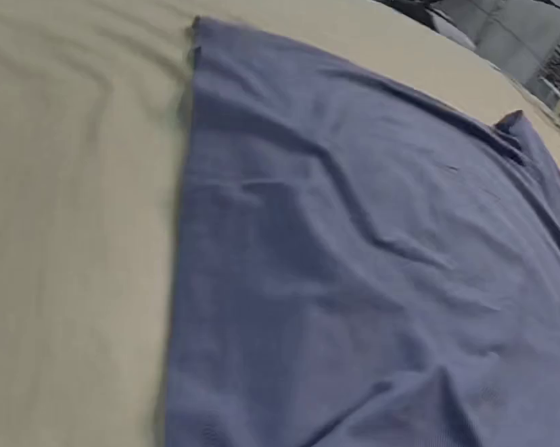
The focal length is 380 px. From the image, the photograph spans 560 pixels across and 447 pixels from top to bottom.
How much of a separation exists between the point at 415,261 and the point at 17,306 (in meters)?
0.240

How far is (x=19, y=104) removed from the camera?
229 millimetres

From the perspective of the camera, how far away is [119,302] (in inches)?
6.34

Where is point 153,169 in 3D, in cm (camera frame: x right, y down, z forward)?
(-7.4, -3.5, 22.3)

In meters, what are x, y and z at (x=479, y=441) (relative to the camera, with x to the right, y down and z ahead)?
(0.129, 0.115, 0.189)

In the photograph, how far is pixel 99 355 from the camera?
0.464 ft

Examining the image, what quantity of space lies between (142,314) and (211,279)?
0.040 meters

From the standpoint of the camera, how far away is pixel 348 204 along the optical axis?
26.3 centimetres

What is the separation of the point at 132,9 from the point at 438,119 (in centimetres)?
37.6

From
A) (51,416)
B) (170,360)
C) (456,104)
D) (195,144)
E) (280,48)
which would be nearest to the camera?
(51,416)

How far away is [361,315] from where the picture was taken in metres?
0.208

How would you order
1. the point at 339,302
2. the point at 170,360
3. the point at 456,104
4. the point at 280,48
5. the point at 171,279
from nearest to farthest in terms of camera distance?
the point at 170,360 → the point at 171,279 → the point at 339,302 → the point at 280,48 → the point at 456,104

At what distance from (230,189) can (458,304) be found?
0.171m

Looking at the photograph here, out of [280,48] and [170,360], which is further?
[280,48]

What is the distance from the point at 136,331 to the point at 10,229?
89mm

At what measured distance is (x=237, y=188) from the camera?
233mm

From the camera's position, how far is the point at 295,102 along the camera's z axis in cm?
33.3

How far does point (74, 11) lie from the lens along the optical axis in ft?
1.186

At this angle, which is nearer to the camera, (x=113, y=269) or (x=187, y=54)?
(x=113, y=269)

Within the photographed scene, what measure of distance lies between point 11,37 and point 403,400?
0.441 metres

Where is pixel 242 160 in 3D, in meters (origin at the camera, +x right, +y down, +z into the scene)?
(-0.023, -0.041, 0.251)

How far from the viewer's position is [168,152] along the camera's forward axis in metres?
0.237

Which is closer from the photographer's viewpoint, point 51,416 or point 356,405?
point 51,416
